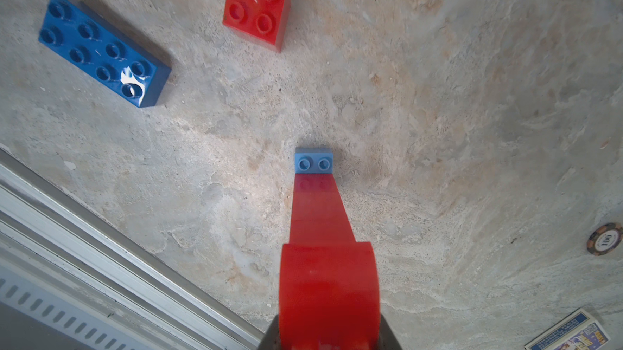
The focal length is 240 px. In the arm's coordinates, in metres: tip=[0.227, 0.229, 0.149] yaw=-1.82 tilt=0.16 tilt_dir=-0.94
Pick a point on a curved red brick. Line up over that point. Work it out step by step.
Curved red brick: pixel (328, 284)
Where the gripper would land: (315, 193)
Offset right in the image: about -0.002 m
Offset up in the image: about 0.028 m, after correcting for the viewing angle (in raw pixels, the point is below the landing spot)
Image right, in the arm's axes = (cos(yaw), sin(yaw)) = (cos(-1.82), sin(-1.82)) = (-0.247, -0.969)
Image up, in the arm's axes = (-sin(yaw), cos(yaw)) = (0.969, -0.247)
Move = offset right * image right + offset up * image up = -0.002 * (-0.247, -0.969) + 0.028 * (0.969, -0.247) = (0.028, -0.005) m
Target = tip + move = (0.227, 0.229) + (0.028, -0.005) = (0.255, 0.224) m
Distance to move = sqrt(0.028^2 + (-0.005)^2) = 0.028 m
Lined up before moving (within 0.02 m)? 0.028 >= 0.02, so no
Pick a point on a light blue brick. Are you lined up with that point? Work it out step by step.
Light blue brick: pixel (313, 162)
Where the gripper would land: (315, 193)
Offset right in the image: about -0.001 m
Offset up in the image: about 0.033 m
Image right, in the arm's axes = (cos(yaw), sin(yaw)) = (cos(-1.82), sin(-1.82)) = (-0.247, -0.969)
Image up, in the arm's axes = (-sin(yaw), cos(yaw)) = (0.969, -0.247)
Move = offset right * image right + offset up * image up = -0.001 * (-0.247, -0.969) + 0.033 * (0.969, -0.247) = (0.032, -0.007) m
Target = tip + move = (0.227, 0.229) + (0.032, -0.007) = (0.259, 0.222) m
Distance to move = sqrt(0.032^2 + (-0.007)^2) = 0.033 m
Lined up (within 0.02 m)? 0.033 >= 0.02, so no
